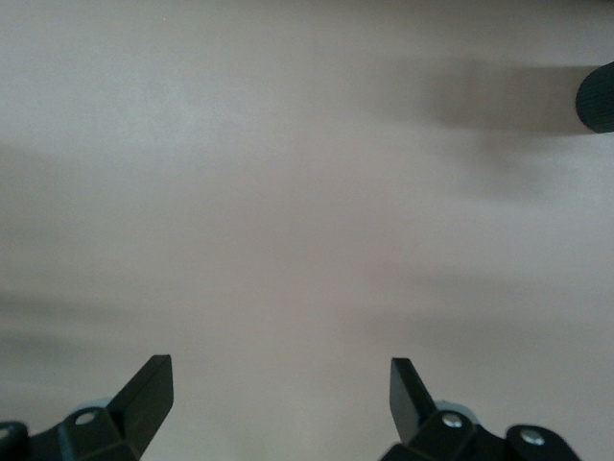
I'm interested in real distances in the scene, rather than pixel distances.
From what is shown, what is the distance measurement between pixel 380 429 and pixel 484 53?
61.3cm

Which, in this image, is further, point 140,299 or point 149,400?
point 140,299

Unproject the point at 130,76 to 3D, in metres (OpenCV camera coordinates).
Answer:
(-0.268, -0.233, 0.552)

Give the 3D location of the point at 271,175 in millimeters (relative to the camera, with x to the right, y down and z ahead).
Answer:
(-59, -86, 567)

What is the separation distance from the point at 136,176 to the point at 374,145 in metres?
0.369

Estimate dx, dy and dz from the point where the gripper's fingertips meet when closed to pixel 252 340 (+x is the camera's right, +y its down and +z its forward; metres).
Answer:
(-0.082, 0.118, 0.445)

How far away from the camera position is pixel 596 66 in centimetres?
52.5

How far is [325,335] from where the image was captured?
60.3 centimetres

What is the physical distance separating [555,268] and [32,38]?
86.8cm

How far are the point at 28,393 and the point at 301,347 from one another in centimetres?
48.6

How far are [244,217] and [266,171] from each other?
7.9cm

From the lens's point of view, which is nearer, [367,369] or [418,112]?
[418,112]

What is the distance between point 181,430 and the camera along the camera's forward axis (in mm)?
639

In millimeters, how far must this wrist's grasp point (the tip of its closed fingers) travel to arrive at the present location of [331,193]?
423

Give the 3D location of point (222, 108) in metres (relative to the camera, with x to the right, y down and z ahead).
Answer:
(-0.131, -0.185, 0.554)

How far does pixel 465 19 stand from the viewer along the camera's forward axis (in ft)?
1.714

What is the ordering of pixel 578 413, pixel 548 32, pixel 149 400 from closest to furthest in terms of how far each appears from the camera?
pixel 149 400
pixel 548 32
pixel 578 413

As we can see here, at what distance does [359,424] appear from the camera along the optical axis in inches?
24.59

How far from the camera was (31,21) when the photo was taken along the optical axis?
1.792ft

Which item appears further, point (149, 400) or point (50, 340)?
point (50, 340)

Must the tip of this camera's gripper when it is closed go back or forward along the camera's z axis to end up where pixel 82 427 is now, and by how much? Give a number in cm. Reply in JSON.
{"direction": "back", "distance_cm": 6.2}

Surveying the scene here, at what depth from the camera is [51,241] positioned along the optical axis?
0.596 m

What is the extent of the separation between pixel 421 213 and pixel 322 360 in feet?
0.936

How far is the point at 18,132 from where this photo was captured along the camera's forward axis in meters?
0.571

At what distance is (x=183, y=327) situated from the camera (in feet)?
2.002

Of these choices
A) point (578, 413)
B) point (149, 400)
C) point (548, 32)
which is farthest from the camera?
point (578, 413)

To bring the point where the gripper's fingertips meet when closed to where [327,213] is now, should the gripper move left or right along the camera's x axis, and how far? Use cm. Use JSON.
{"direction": "right", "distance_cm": 3.9}
